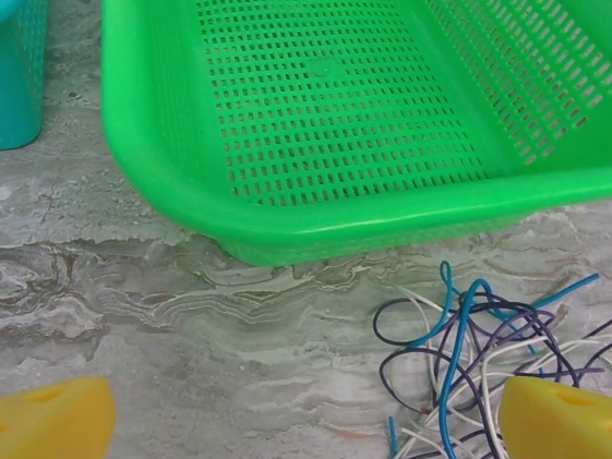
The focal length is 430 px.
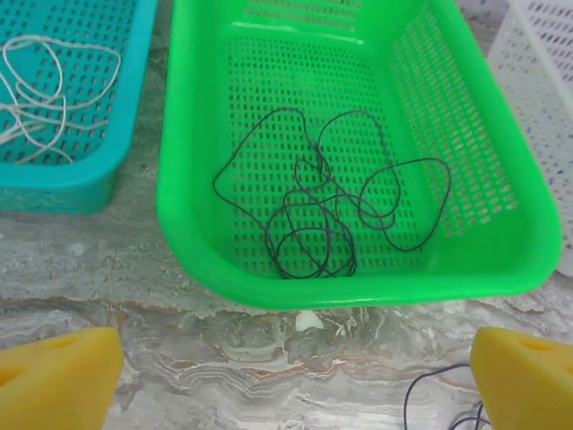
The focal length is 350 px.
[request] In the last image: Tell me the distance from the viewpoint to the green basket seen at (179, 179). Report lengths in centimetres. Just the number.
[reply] 19.0
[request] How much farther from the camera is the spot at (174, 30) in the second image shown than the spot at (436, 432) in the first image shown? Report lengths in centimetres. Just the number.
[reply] 3.7
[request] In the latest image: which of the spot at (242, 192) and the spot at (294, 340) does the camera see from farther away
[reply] spot at (242, 192)
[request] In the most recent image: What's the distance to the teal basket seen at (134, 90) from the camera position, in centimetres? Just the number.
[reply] 20.1
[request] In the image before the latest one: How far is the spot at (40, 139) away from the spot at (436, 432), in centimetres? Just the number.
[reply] 28.2
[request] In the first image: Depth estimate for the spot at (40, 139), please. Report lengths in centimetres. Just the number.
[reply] 26.4
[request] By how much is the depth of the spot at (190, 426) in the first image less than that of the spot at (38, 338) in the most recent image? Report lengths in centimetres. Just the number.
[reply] 3.5
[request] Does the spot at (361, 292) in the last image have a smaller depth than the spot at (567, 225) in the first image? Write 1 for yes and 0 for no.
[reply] 1
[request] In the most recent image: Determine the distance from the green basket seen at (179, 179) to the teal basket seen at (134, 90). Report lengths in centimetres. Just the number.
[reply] 6.1
